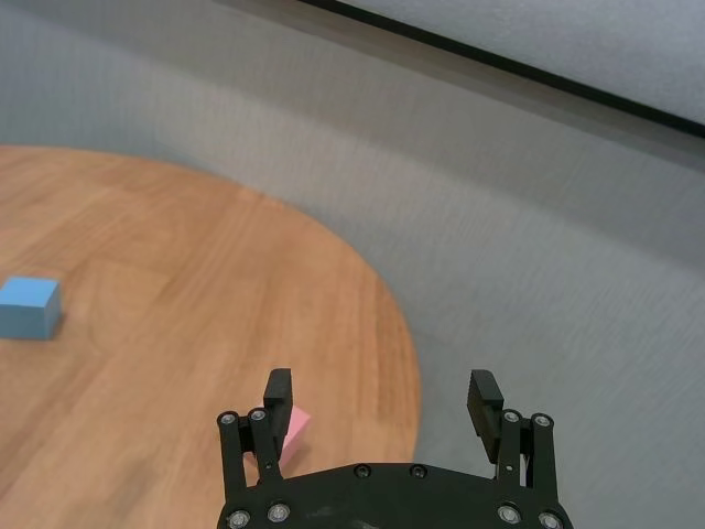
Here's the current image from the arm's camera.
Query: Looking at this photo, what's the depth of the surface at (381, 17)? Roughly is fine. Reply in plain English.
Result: 44 centimeters.
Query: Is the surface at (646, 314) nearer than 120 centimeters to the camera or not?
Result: Yes
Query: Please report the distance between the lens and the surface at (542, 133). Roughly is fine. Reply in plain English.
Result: 47 centimeters or so.
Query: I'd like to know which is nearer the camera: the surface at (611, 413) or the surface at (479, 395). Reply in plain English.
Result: The surface at (479, 395) is the nearer one.
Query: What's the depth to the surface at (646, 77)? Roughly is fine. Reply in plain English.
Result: 40 centimeters from the camera.
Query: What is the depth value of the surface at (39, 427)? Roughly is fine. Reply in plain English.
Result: About 25 centimeters from the camera.
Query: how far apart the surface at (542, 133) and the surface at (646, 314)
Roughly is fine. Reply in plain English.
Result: Estimated: 25 centimeters.
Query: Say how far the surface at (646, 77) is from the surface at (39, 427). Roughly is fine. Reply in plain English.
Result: Just about 55 centimeters.
